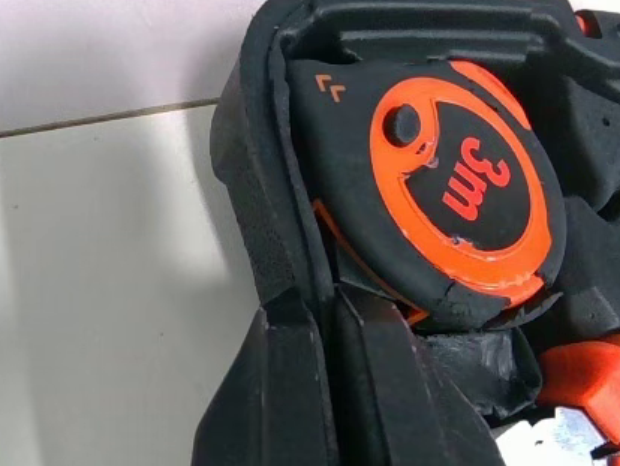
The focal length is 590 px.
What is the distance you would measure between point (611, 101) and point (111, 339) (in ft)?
0.41

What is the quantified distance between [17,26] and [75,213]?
4.4 cm

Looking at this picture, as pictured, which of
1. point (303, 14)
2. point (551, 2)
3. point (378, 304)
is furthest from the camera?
point (551, 2)

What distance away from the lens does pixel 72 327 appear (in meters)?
0.11

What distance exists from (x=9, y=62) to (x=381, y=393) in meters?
0.10

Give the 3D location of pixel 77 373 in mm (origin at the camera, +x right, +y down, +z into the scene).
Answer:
(-43, 26, 104)

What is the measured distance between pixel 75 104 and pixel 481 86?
8.3 centimetres

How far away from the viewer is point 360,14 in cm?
11.6

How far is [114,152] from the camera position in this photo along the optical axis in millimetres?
122

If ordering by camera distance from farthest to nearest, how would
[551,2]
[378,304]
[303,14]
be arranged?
1. [551,2]
2. [303,14]
3. [378,304]

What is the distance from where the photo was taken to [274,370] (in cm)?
6.9

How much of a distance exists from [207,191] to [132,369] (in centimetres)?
4.1

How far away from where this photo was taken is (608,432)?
0.10 m

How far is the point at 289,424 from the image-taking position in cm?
6.2

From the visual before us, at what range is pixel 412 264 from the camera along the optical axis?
9.5 cm

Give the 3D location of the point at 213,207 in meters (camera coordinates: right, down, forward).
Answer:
(-0.021, -0.005, 0.126)

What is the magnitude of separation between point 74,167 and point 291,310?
0.06 m

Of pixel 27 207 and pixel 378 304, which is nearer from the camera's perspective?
pixel 378 304

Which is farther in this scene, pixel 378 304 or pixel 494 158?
pixel 494 158

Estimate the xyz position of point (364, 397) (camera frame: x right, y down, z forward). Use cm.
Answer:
(0.6, 1.9, 6.6)

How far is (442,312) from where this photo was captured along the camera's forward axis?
0.10m

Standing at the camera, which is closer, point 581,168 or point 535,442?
point 535,442

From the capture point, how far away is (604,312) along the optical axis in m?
0.11
